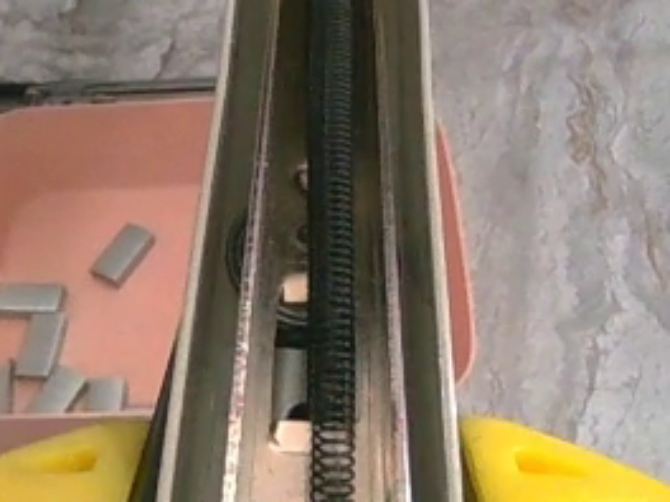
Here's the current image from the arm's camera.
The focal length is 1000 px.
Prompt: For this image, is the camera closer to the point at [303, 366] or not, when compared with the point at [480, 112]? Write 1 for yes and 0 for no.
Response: 1

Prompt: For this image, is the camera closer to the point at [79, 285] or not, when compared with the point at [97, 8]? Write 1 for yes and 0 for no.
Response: 1

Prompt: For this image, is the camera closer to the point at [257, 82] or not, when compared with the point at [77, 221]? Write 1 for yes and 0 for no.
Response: 1

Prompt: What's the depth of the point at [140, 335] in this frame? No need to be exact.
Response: 37 cm

